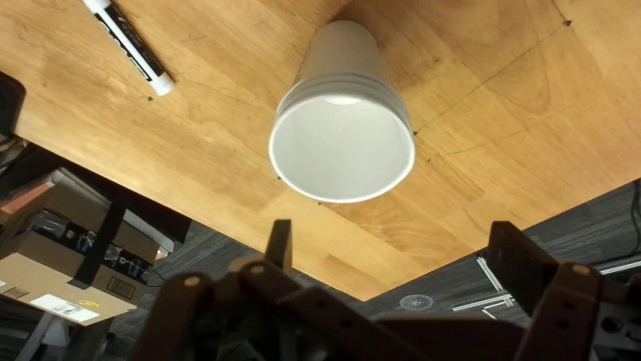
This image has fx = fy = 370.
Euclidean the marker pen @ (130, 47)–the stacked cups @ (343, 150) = 20.5 centimeters
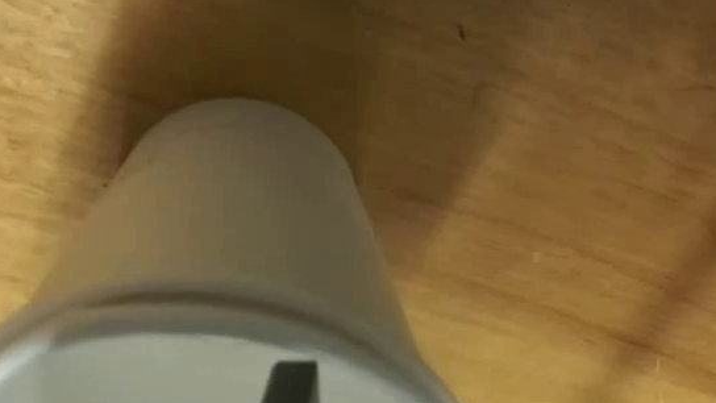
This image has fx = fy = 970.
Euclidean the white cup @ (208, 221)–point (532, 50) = 11.1 centimeters
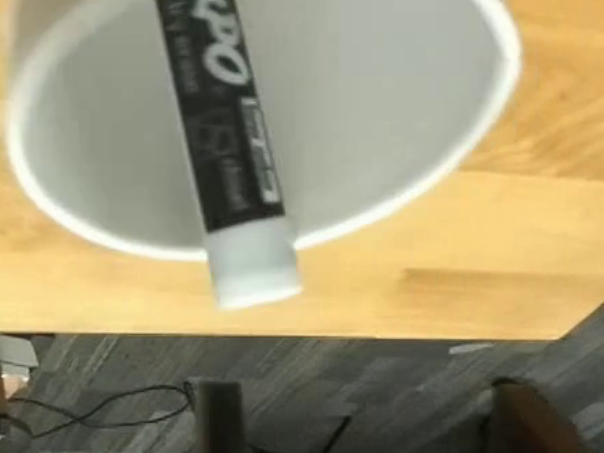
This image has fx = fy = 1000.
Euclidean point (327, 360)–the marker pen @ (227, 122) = 243.8 centimeters
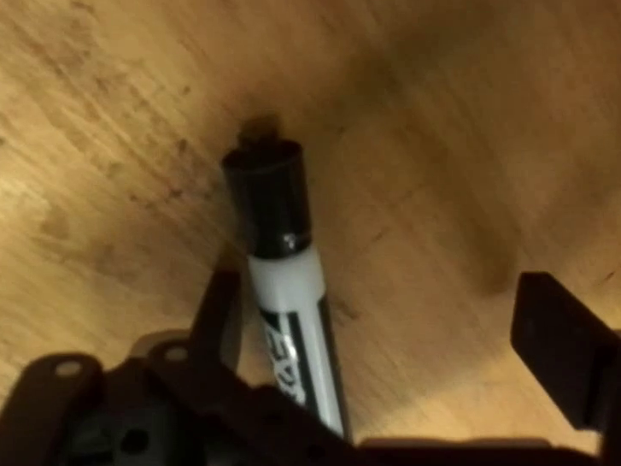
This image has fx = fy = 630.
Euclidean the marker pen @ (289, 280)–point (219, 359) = 3.0 centimeters
